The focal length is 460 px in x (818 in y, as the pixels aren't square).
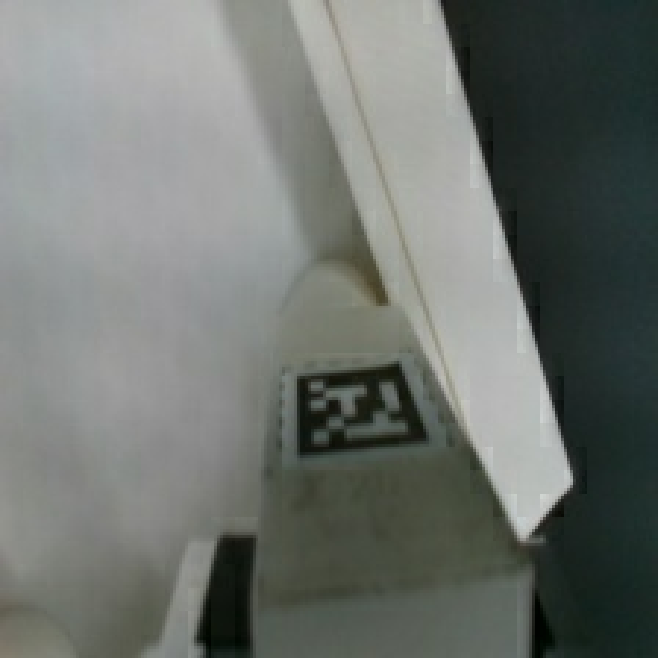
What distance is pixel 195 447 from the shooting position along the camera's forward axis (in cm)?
14.2

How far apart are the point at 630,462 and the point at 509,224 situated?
66 millimetres

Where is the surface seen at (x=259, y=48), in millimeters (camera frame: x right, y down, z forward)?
(-20, -41, 124)

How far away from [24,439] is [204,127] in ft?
0.246

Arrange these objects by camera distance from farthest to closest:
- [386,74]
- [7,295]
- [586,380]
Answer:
[586,380]
[7,295]
[386,74]

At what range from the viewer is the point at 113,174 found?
0.127 metres

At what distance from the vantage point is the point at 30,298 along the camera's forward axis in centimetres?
13.0

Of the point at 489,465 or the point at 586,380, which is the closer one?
the point at 489,465

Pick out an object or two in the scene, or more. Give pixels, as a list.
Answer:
- tagged leg (353, 442)

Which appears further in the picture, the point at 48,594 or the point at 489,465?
the point at 48,594

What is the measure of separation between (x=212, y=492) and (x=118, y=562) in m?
0.032

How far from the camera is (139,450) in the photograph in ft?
0.461

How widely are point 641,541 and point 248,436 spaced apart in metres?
0.138

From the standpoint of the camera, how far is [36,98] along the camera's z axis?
0.400ft

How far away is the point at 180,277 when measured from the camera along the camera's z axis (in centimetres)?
13.3

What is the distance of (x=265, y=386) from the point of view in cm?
14.0

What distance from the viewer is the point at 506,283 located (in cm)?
11.5

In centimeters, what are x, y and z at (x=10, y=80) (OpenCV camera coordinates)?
(-8.4, -3.6, 12.1)
